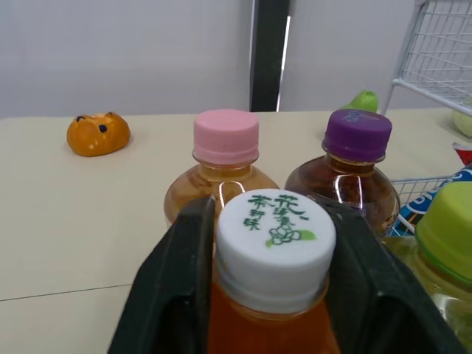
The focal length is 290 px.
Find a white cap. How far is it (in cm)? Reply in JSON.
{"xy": [276, 236], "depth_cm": 7.0}
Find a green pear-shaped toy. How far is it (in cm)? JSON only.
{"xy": [366, 101], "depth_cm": 44.1}
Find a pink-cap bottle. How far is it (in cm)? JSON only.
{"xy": [225, 133], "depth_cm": 11.7}
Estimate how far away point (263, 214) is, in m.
0.08
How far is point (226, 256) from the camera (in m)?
0.07
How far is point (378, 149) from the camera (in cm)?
13.2
